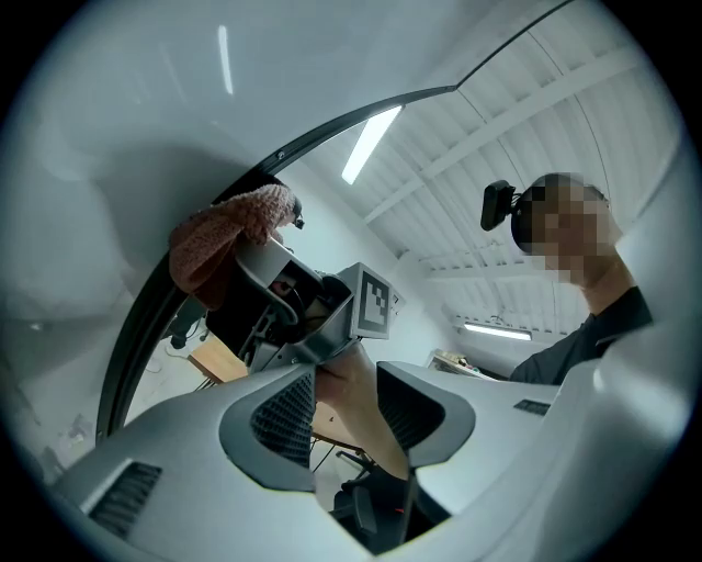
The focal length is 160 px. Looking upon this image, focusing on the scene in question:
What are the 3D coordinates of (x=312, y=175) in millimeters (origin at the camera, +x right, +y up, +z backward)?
(-562, 1639, -2424)

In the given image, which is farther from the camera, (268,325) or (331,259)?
(331,259)

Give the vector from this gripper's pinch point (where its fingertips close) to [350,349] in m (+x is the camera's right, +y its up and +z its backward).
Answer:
(-0.004, -0.016, -0.039)

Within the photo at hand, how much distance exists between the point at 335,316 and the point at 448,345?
422.9 cm

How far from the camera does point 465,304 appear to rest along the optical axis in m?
2.811

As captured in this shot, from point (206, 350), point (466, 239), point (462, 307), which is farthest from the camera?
point (462, 307)

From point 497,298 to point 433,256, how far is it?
4.002 feet

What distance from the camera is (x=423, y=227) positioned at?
7.116 feet

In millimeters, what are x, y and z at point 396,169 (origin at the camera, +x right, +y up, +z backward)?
(585, 1251, -1711)

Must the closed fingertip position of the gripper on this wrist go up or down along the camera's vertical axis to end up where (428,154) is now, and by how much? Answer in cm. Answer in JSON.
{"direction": "up", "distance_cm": 124.5}

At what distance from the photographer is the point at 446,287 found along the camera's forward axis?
2.834 metres

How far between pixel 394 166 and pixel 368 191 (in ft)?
2.244

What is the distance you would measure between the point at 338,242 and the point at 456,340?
360.3cm

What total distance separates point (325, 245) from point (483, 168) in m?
2.115

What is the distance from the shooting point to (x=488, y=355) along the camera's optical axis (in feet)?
9.129

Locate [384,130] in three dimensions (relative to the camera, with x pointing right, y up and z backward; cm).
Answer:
(29.9, 115.8, -104.7)

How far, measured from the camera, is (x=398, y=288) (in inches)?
104.83

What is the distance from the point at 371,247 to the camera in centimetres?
272.3

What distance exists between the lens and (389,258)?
285.0cm

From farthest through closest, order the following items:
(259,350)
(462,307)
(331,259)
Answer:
(462,307)
(331,259)
(259,350)

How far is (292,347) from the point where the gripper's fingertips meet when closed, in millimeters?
48

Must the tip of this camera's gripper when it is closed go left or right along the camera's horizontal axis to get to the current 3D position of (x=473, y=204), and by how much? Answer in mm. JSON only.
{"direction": "right", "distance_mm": 1302}

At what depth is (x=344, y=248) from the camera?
2.551m

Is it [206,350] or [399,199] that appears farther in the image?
[399,199]

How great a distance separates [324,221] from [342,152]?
3.403 ft

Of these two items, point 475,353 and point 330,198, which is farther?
point 475,353

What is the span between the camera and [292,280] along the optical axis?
123 millimetres
